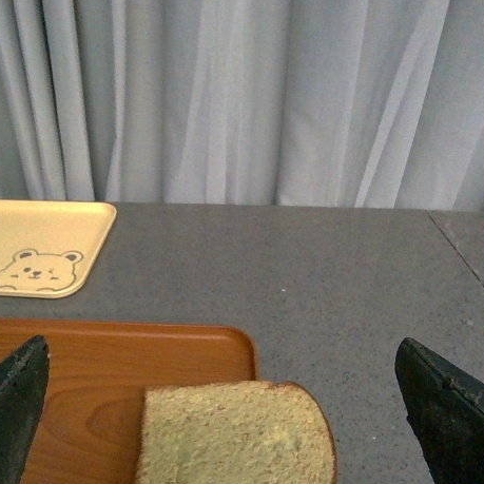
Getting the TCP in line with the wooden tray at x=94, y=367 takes 9.9 centimetres to the left and 22.6 centimetres down.
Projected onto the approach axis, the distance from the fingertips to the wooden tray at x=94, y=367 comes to 21.9 centimetres.
